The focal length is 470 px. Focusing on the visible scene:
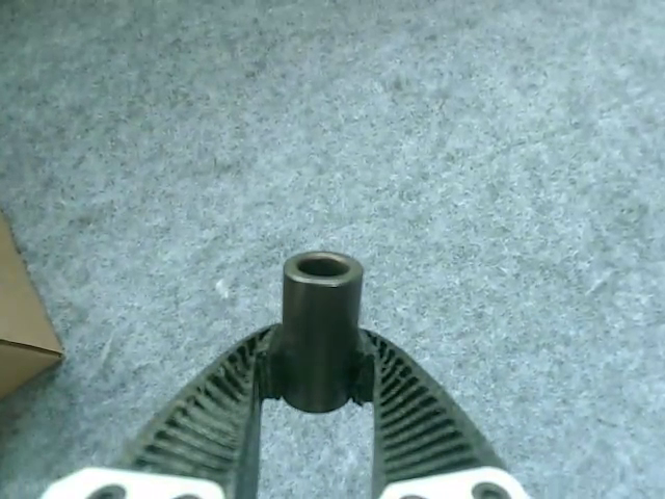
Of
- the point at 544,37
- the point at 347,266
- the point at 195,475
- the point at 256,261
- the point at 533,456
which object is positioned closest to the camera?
the point at 195,475

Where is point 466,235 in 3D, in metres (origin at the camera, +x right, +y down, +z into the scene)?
(0.052, -0.006, 0.203)

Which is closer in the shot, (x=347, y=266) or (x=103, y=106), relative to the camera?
(x=347, y=266)

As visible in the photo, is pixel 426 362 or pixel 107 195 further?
pixel 107 195

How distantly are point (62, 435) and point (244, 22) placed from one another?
0.22 m

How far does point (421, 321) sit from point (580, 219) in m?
0.08

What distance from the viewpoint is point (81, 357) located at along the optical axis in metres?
0.20

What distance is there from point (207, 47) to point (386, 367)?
21.4cm

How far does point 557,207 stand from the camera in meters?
0.20

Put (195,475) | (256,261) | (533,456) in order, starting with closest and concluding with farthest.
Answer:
1. (195,475)
2. (533,456)
3. (256,261)

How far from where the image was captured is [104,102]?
0.24 meters

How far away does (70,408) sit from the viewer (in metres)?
0.19

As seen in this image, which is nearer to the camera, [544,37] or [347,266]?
[347,266]

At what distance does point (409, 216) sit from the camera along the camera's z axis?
0.683 feet

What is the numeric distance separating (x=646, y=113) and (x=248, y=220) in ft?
0.62

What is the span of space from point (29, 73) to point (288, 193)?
16.8 cm

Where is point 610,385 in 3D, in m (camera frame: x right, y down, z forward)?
(0.100, 0.051, 0.178)

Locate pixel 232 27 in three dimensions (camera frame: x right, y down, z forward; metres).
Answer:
(-0.061, -0.120, 0.255)

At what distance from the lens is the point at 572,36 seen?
0.23 meters

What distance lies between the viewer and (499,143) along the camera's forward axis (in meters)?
0.22

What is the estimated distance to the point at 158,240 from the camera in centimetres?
21.5

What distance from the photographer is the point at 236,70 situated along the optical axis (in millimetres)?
245
